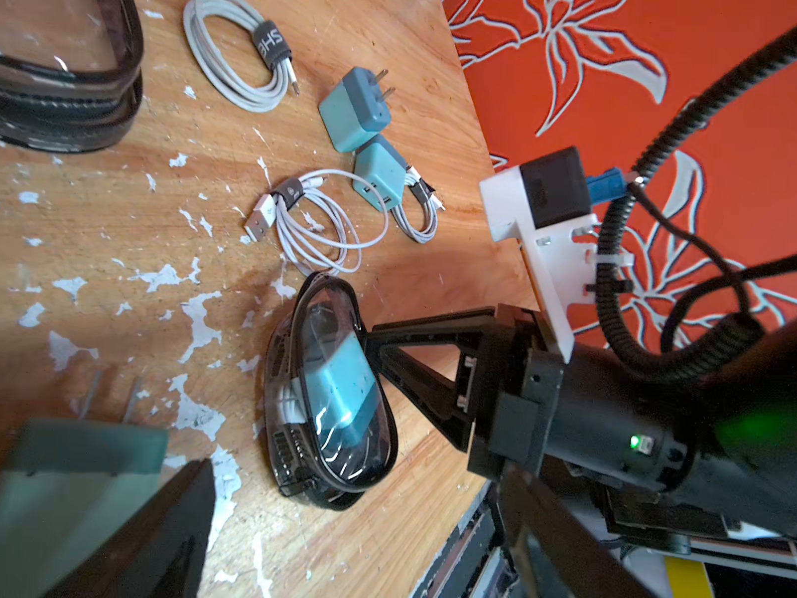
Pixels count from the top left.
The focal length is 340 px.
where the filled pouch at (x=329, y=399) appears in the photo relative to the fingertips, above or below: above
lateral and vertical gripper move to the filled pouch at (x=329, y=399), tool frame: 1.5 cm to the left / 2.4 cm down
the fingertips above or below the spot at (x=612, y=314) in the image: below
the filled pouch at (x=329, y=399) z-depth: 15.4 cm
